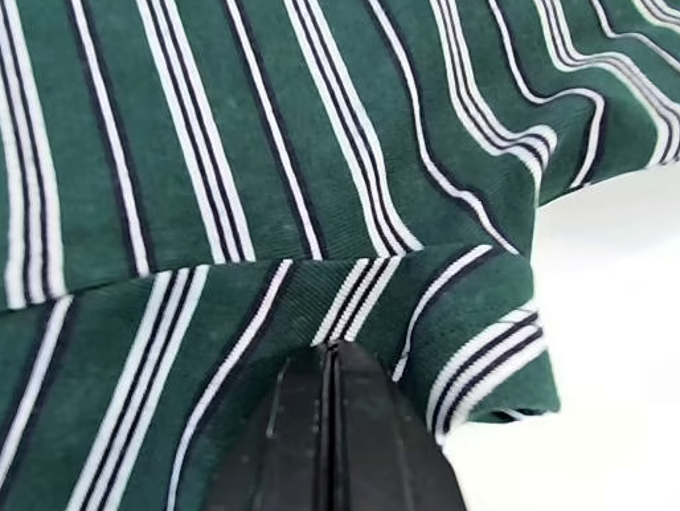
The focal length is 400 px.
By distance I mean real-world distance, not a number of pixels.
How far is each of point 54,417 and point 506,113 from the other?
143mm

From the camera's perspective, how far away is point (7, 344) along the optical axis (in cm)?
8.4

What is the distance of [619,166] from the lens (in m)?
0.129

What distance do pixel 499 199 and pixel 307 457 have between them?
8.9cm

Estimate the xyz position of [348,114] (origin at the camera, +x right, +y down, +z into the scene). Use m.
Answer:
(0.002, -0.038, 0.115)

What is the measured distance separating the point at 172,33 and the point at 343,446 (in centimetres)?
11.1

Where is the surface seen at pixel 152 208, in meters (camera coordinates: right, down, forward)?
(-0.044, -0.011, 0.097)

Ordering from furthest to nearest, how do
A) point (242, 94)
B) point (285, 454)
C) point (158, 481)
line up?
point (242, 94), point (158, 481), point (285, 454)

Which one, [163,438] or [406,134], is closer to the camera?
[163,438]

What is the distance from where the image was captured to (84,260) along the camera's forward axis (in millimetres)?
91

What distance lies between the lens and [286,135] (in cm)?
11.1

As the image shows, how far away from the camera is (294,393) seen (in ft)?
0.235

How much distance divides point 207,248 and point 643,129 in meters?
0.134

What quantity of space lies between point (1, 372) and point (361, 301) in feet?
0.259

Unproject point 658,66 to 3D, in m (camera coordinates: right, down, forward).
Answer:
(0.105, -0.062, 0.138)

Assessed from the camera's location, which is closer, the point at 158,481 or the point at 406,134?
the point at 158,481

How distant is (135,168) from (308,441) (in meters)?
0.076

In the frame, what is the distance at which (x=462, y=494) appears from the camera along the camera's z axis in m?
0.056

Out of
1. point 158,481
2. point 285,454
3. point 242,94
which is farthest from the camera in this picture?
point 242,94

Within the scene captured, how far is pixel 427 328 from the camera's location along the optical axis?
91 mm

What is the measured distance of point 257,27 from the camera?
0.119 metres

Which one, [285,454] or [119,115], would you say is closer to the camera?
[285,454]

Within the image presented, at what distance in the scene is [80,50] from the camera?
0.105m
